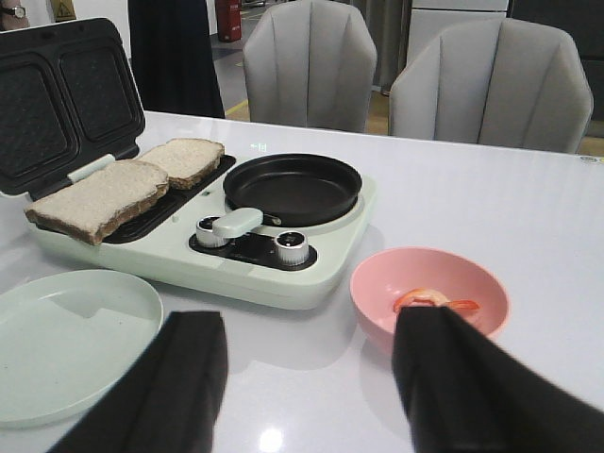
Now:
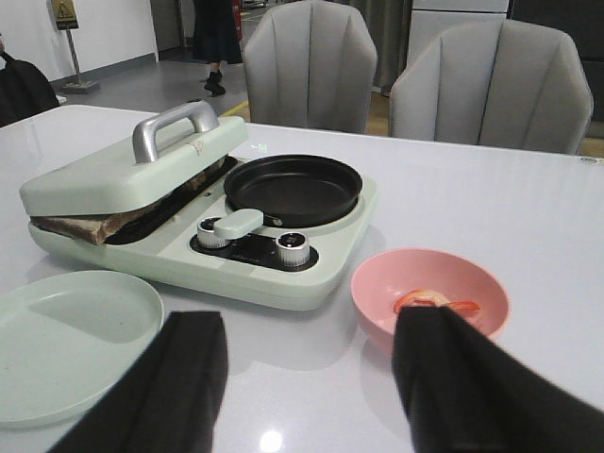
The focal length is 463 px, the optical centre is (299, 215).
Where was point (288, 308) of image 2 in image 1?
[287, 307]
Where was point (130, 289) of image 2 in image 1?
[129, 288]
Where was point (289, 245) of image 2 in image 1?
[288, 244]
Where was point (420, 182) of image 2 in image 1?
[420, 181]
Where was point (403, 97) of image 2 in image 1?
[403, 96]
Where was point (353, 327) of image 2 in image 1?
[352, 326]
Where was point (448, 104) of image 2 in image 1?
[448, 103]
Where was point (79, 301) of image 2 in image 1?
[78, 300]
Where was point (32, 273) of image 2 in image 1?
[31, 272]
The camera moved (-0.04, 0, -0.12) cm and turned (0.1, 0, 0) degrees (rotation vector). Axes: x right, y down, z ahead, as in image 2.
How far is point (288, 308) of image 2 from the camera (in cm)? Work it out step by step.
In image 1: (287, 307)
Lens distortion: small
Without the rotation = (287, 307) rotated by (-0.1, 0, 0) degrees = (287, 308)
Parallax in x = 287 - 288 = -1 px, too small to triangulate
Estimated depth ≈ 42.9 cm
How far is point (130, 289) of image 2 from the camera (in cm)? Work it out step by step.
In image 1: (129, 288)
Lens distortion: small
Without the rotation = (129, 288) rotated by (-0.1, 0, 0) degrees = (129, 289)
Parallax in x = 129 - 130 = -1 px, too small to triangulate
Estimated depth ≈ 47.8 cm
